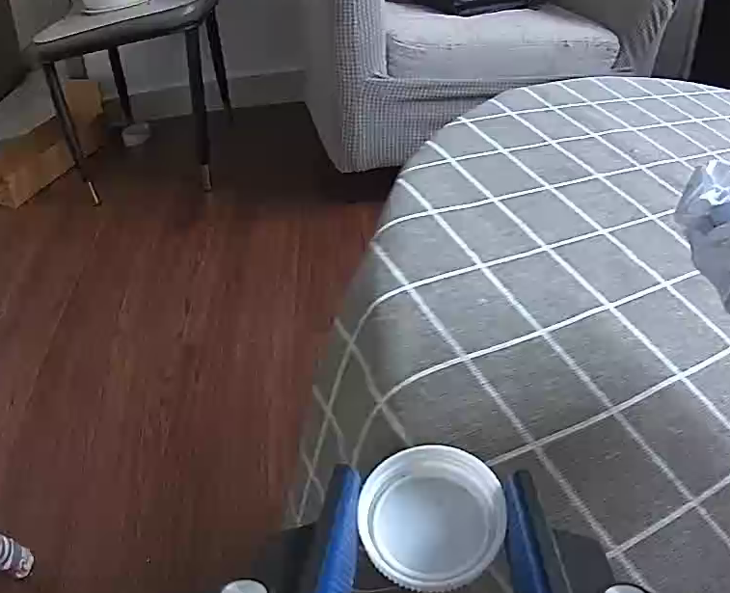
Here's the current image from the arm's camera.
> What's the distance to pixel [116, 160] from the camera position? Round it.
About 149 centimetres from the camera.
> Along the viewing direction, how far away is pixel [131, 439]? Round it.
Looks like 81 centimetres.
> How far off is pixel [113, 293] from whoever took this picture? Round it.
That's 107 centimetres.
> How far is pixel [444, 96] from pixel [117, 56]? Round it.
That's roughly 98 centimetres.
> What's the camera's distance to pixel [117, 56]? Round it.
The depth is 145 centimetres.
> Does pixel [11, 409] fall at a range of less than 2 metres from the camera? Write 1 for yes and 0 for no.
1
